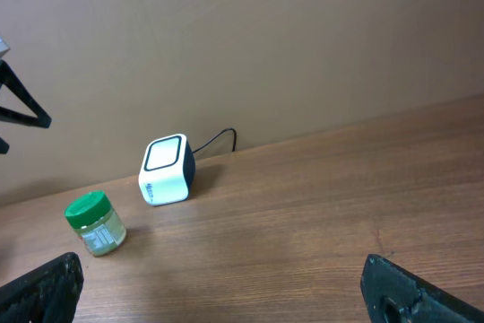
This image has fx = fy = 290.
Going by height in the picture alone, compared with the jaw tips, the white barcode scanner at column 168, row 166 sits higher.
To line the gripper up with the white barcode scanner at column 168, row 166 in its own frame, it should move 10.0 centimetres to the left and 15.5 centimetres down.
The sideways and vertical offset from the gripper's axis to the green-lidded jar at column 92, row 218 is 19.3 centimetres to the left and 18.4 centimetres down.
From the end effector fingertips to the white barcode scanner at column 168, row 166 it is 43.8 centimetres.
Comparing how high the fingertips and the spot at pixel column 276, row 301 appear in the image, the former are higher.
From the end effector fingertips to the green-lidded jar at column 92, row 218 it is 38.7 centimetres.
